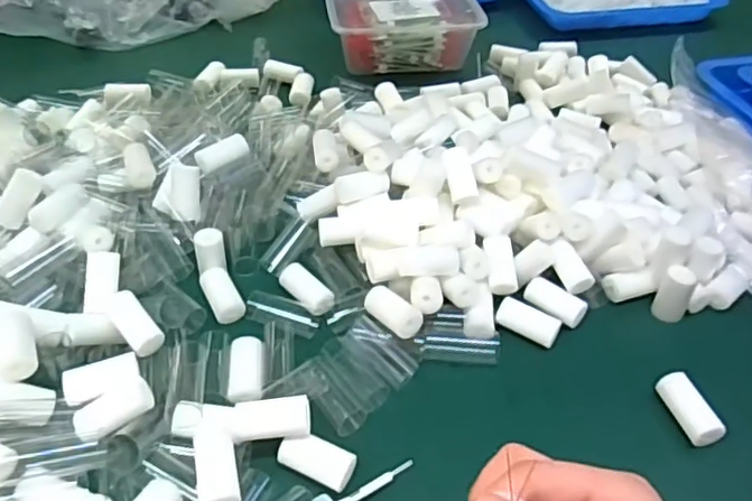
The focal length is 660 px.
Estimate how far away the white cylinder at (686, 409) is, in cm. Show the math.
Opposite edges: (664, 375), (714, 443)
True size ≈ 5.1 cm
Size in the image = √((714 - 664)² + (443 - 375)²) = 84 px
Distance = focal length · true size / size in the image = 660 · 5.1 / 84 = 40.1 cm
